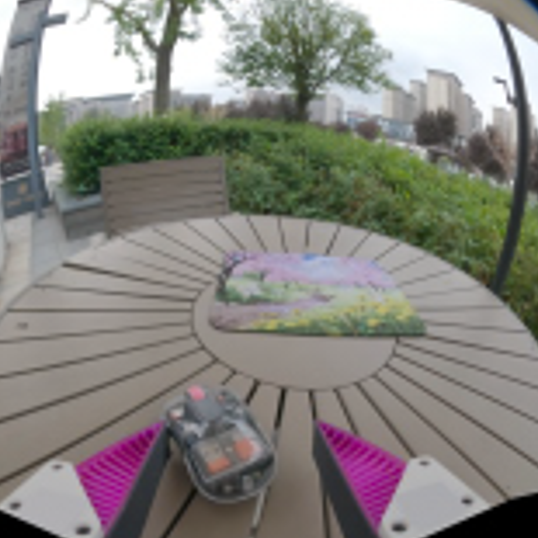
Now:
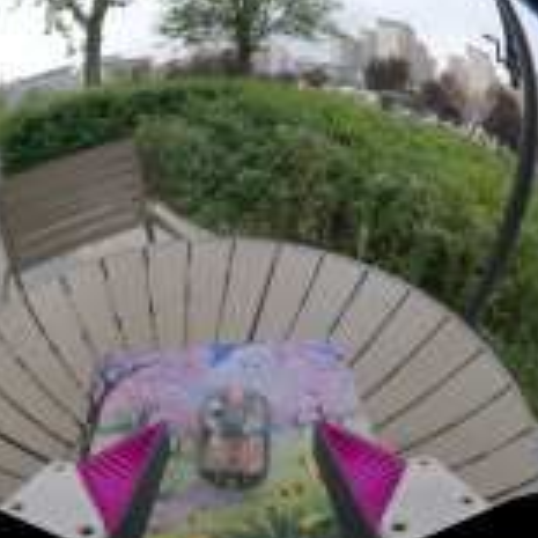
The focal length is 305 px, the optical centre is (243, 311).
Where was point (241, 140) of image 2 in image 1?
[300, 179]
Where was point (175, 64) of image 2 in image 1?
[234, 105]
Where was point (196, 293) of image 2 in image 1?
[287, 237]
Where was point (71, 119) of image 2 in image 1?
[143, 142]
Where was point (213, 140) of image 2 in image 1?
[275, 178]
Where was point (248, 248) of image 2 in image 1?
[318, 226]
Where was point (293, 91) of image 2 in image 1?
[347, 140]
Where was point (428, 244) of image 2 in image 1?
hidden
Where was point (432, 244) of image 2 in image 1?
hidden
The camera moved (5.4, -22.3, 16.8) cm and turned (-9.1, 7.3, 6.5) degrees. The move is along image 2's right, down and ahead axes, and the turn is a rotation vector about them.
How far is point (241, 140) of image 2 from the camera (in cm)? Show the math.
Match in image 1: (300, 179)
Lens distortion: too large to triangulate
Estimated depth ≈ 211.6 cm
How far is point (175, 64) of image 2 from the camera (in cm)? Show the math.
Match in image 1: (234, 105)
Lens distortion: too large to triangulate
Estimated depth ≈ 374.2 cm
